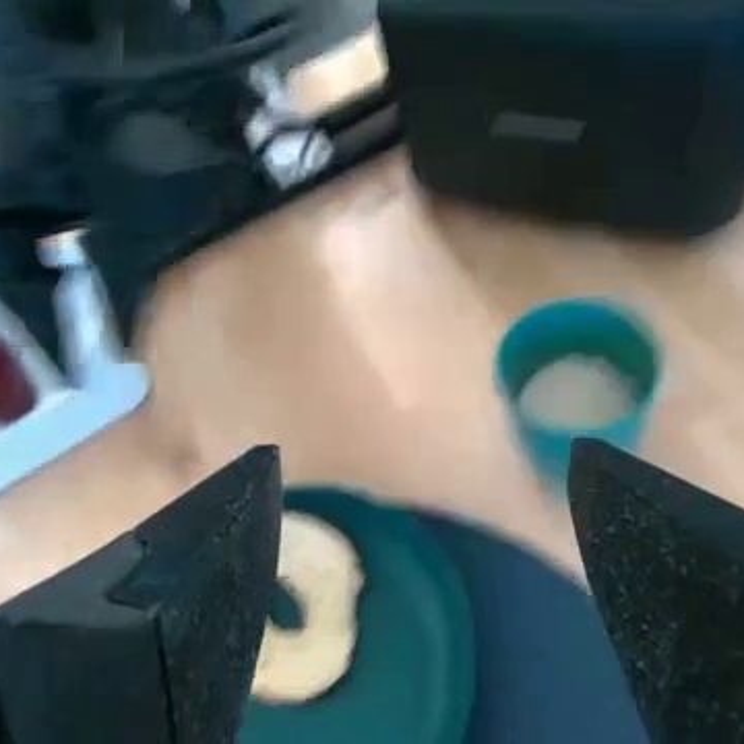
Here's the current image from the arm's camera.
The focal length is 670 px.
so is the small green cup at x=569, y=327 left of the tool tip or what No.
what in-plane offset gets the end effector aligned with the bagel at x=302, y=664 in the wrist cam view
Use metres. A rough figure will do. Use a full sentence. Depth aside, aligning with the bagel at x=302, y=664 needs a move of 0.04 metres left and 0.22 metres down.
how far is the hand from the teal plate at x=399, y=701 at the finger tips
Use metres. A rough figure will do. Use a full sentence. The distance from the fingertips to the teal plate at x=399, y=701 is 0.29 metres.
